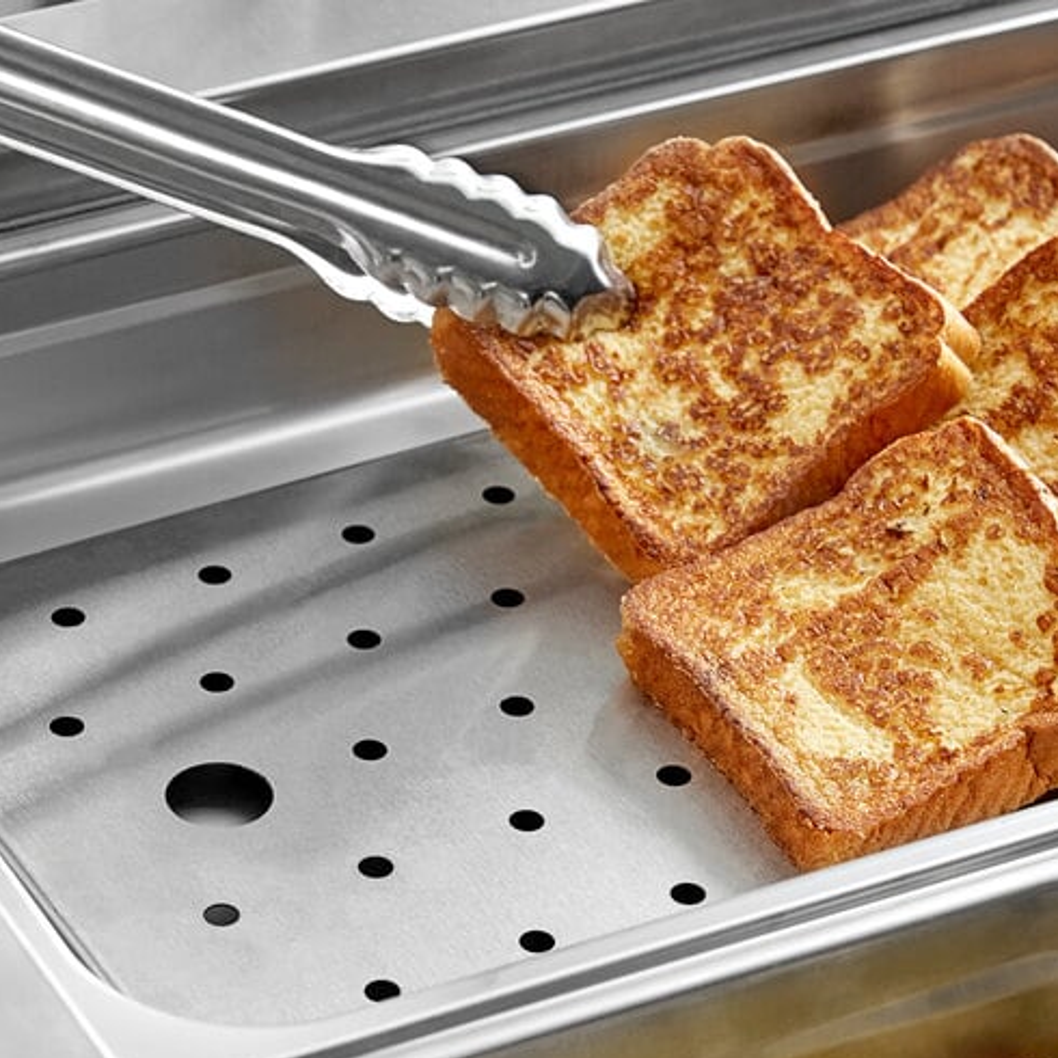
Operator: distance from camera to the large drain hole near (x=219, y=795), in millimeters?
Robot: Its depth is about 949 mm.
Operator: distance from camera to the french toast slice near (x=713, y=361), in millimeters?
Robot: Its depth is about 1034 mm.
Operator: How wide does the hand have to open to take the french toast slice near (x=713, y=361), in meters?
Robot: Around 0.114 m across.
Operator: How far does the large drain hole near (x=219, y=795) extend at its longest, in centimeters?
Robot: around 2.5 cm
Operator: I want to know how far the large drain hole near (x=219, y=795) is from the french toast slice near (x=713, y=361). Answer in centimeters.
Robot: Estimated: 18.3 cm.
